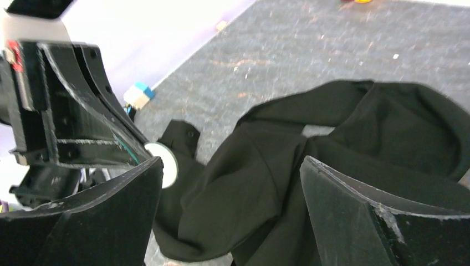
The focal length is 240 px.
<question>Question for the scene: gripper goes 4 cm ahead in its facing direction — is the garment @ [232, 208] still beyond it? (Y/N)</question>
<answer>N.</answer>
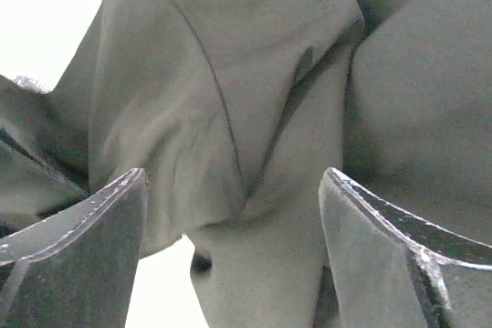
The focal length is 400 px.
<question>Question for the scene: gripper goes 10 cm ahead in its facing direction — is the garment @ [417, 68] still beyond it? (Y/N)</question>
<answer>N.</answer>
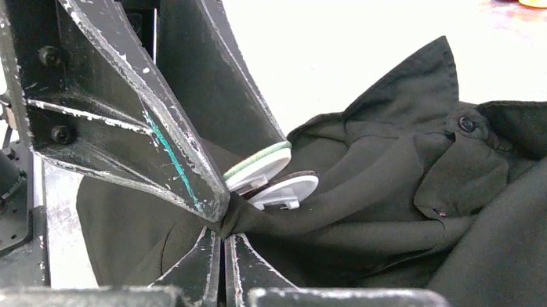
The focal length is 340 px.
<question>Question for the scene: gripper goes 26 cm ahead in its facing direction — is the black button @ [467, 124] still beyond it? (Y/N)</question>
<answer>N.</answer>
